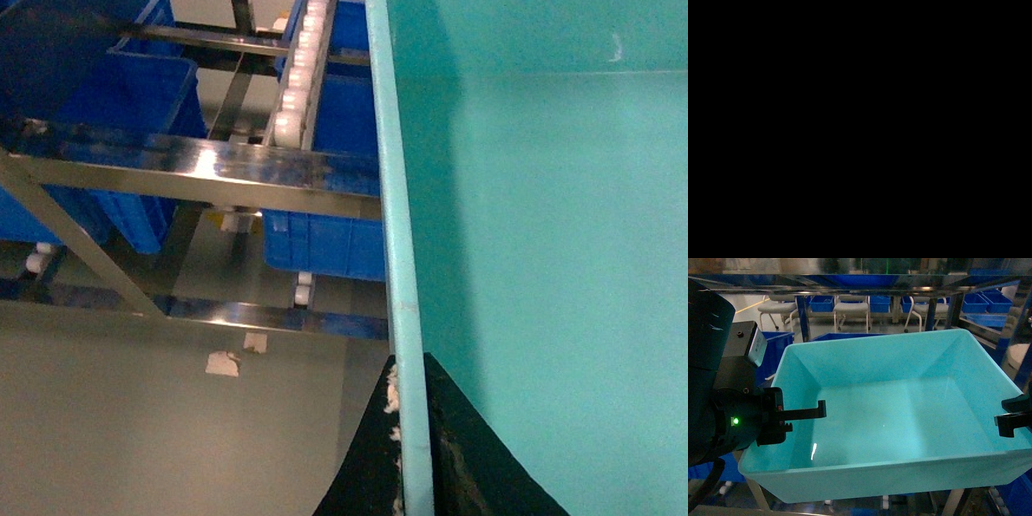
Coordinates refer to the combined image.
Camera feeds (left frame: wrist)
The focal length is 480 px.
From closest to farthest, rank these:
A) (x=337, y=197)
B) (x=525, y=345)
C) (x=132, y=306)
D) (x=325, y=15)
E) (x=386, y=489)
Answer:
(x=386, y=489) → (x=525, y=345) → (x=337, y=197) → (x=325, y=15) → (x=132, y=306)

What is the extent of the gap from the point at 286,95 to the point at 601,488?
0.409 meters

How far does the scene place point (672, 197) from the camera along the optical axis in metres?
0.185

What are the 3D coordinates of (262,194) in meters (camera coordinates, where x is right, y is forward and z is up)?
(-0.064, 0.379, 0.050)

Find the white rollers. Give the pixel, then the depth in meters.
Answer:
[302,55], 0.473 meters

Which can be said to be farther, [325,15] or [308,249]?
[308,249]

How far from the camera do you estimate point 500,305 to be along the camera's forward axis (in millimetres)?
174

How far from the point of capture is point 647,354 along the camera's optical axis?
16.7 centimetres

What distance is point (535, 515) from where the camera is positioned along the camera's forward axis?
6.0 centimetres

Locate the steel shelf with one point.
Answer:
[203,167]

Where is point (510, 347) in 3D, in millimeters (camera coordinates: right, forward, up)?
(60, 169, -32)

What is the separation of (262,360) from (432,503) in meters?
0.931

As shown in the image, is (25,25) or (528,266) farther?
(25,25)

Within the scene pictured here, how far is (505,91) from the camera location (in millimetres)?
204

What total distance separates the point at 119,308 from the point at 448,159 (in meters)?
0.690

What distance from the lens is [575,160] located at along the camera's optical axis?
0.191m

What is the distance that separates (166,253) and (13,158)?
0.429 m

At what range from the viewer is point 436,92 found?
0.205 m

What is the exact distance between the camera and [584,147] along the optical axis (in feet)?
0.630
